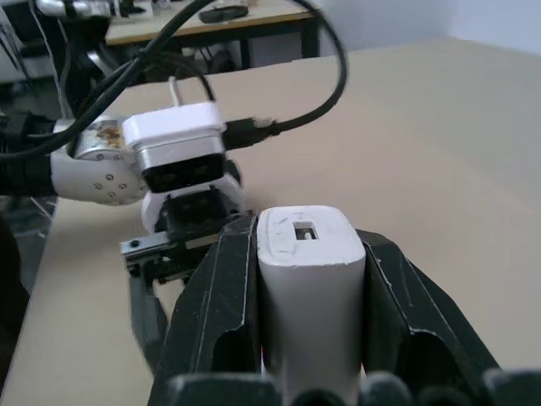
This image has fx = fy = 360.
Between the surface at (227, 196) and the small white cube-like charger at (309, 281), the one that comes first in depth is the small white cube-like charger at (309, 281).
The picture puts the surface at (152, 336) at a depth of 16.9 cm.
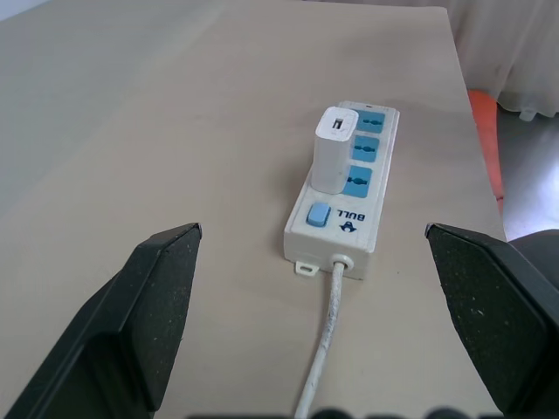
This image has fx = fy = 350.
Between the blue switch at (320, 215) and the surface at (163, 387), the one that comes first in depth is the surface at (163, 387).
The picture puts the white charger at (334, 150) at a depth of 21.6 cm.
